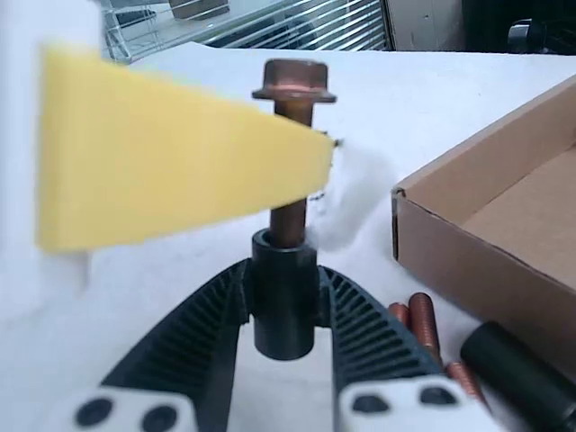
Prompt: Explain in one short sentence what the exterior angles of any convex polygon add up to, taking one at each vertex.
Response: They always add up to 360 degrees.

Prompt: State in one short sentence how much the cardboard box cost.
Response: I can't tell the cardboard box's price from a photo.

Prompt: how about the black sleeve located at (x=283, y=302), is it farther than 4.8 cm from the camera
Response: Yep.

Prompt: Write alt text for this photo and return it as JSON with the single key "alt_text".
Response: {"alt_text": "A yellow-tipped gripper holds a copper-colored bolt at the opening of a black sleeve, above a white surface with an open cardboard box on the right."}

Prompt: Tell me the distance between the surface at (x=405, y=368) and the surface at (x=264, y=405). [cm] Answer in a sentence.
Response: That's roughly 8.6 cm.

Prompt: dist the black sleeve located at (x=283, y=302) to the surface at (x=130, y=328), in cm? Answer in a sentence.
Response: That's roughly 12.0 cm.

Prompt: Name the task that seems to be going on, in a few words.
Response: Inserting a bolt into a sleeve

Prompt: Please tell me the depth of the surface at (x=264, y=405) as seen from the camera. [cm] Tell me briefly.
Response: 15.5 cm or so.

